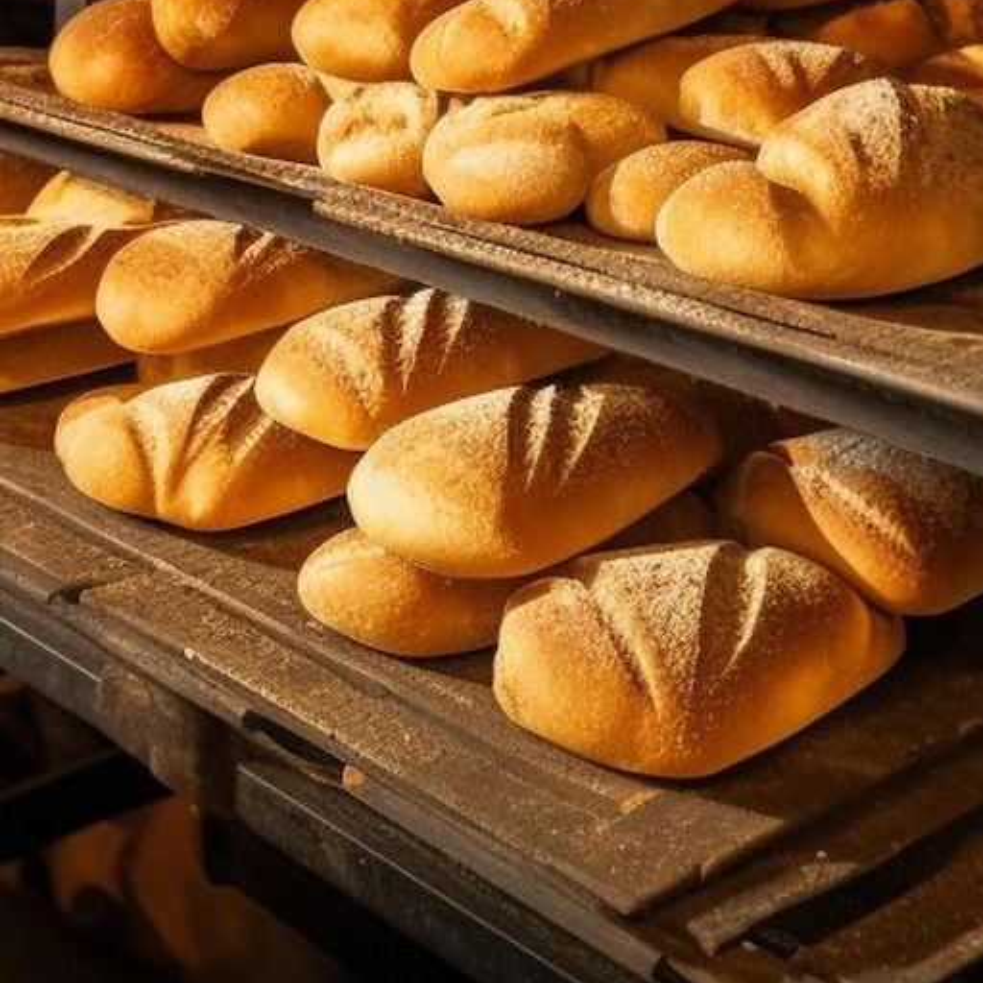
Report the point-to-point distance between point [872, 198] and the golden brown loaf at [686, 653].
1: 0.12 m 2: 0.25 m

2: 0.25 m

Which object has the greater depth, point [156, 609] or point [872, 198]?
1: point [872, 198] 2: point [156, 609]

2: point [156, 609]

distance from camera to the golden brown loaf at [686, 653]?
1: 0.69 m 2: 1.47 m 3: 3.12 m 4: 0.32 m

2: 1.47 m

Point [156, 609] from point [519, 494], distance?
1: 0.16 m 2: 0.24 m

2: 0.24 m

